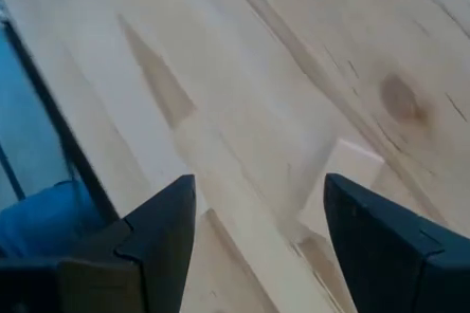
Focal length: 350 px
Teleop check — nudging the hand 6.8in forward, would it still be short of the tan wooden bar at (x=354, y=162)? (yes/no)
no
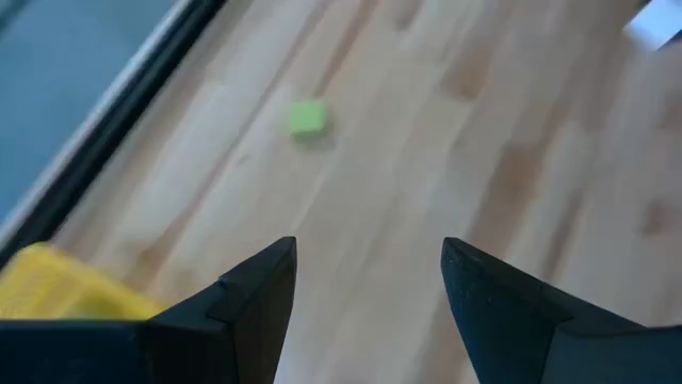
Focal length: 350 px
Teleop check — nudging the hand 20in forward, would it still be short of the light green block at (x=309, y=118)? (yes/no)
no
